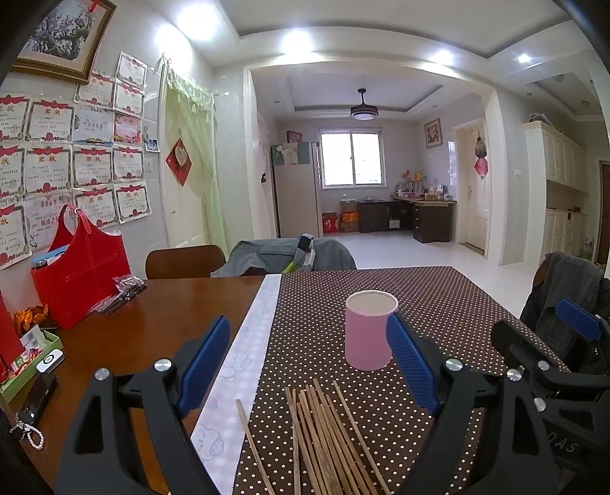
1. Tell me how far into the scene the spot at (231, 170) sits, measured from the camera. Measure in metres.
2.197 m.
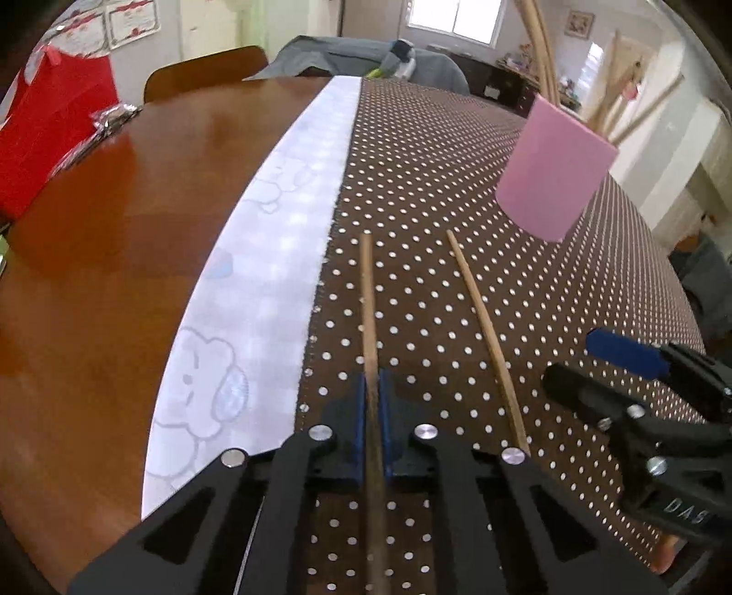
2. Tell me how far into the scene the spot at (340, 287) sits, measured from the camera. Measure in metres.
0.153 m.
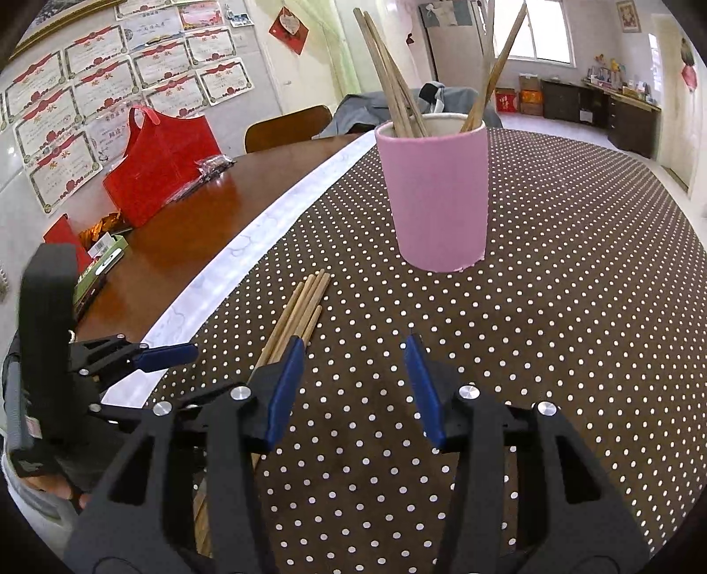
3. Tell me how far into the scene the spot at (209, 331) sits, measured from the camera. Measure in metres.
0.220 m.
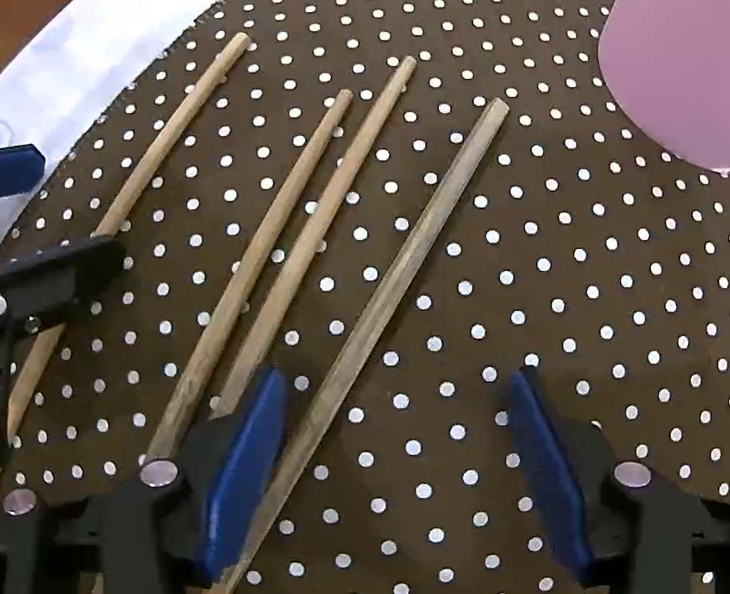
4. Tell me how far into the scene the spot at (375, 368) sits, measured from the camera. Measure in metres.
0.124 m.
